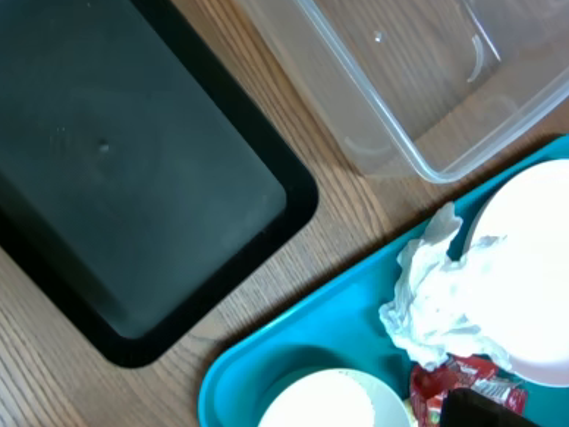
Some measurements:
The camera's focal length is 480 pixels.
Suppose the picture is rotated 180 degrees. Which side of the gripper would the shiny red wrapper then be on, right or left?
Left.
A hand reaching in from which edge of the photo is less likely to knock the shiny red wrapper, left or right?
Left.
